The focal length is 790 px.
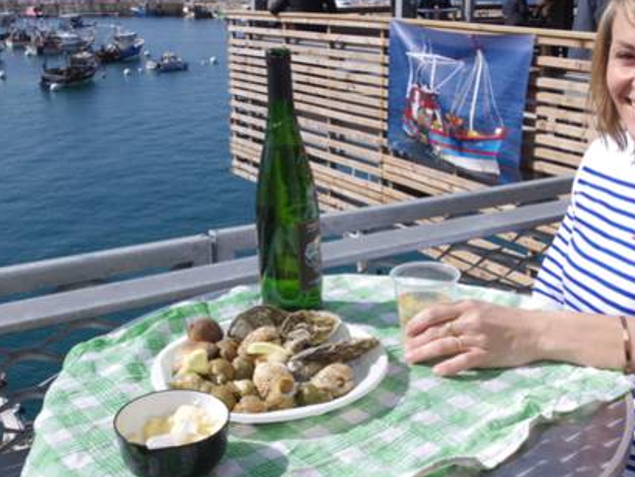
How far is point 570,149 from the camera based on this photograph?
8177 millimetres

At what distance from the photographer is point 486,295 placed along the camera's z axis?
1628mm

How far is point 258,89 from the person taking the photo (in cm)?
1354

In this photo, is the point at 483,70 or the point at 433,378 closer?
the point at 433,378

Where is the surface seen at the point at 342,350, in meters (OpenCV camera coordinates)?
(0.04, 0.19, 1.32)

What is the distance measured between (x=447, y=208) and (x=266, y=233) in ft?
2.66

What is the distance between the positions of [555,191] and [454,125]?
697 centimetres

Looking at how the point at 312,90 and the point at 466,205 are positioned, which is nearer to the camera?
the point at 466,205

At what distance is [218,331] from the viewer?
1.37 meters

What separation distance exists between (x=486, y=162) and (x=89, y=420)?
8.28m

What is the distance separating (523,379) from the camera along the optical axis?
1.26 metres

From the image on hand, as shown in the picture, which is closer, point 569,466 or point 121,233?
point 569,466

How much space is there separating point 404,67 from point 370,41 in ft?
2.73

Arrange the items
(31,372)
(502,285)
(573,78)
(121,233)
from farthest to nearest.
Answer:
(121,233) → (31,372) → (573,78) → (502,285)

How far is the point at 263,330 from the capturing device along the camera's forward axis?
134 cm

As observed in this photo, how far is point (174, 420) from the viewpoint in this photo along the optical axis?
110 cm

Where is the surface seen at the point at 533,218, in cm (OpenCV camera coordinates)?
(58, -5, 213)

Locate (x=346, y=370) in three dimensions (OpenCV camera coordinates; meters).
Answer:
(0.05, 0.21, 1.25)

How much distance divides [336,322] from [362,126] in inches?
415

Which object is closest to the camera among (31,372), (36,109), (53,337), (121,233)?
(53,337)

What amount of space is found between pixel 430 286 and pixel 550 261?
442 millimetres

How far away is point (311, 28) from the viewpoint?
12.6m

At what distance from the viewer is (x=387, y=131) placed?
11012 millimetres
